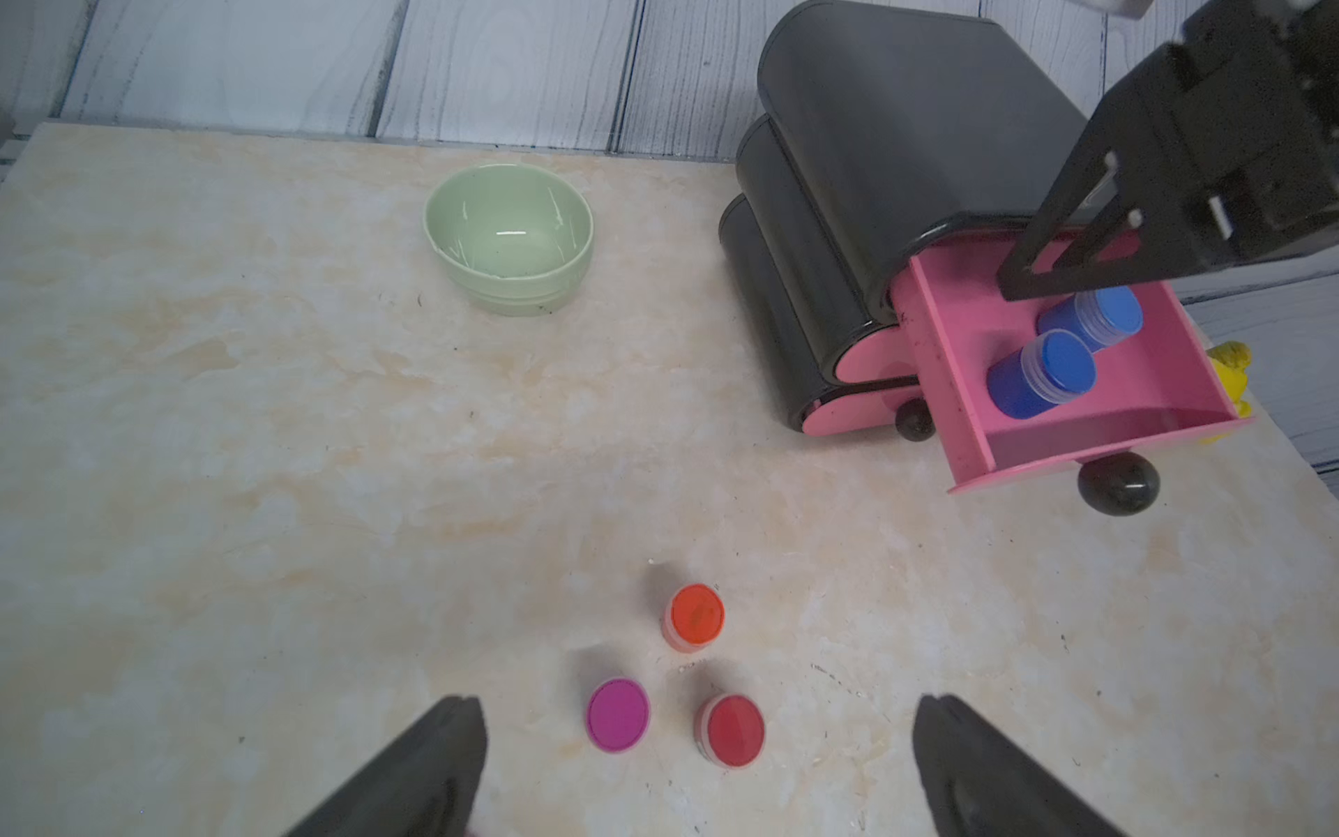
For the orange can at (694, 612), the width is 37 millimetres.
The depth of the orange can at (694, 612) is 259 millimetres.
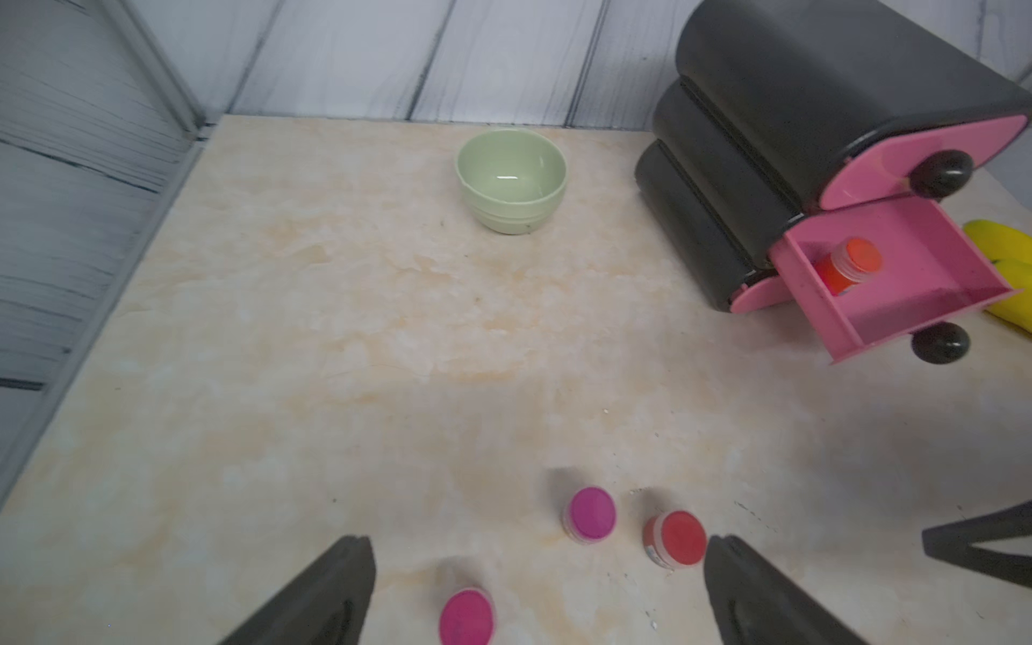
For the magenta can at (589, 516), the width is 36 millimetres.
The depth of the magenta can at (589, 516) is 236 millimetres.
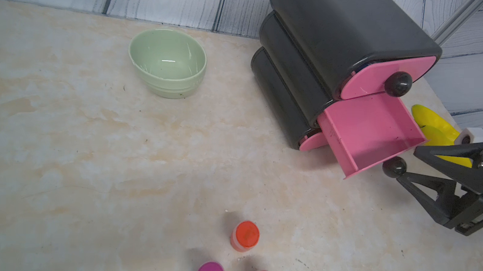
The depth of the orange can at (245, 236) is 250 millimetres.
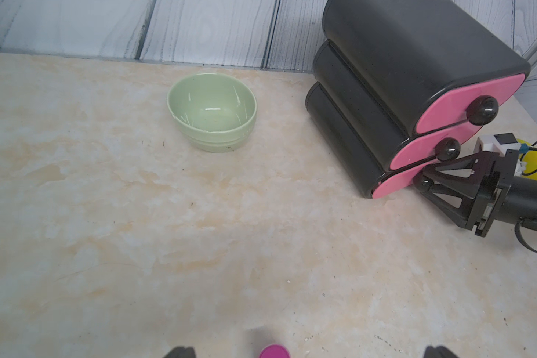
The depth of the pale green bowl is 360 millimetres.
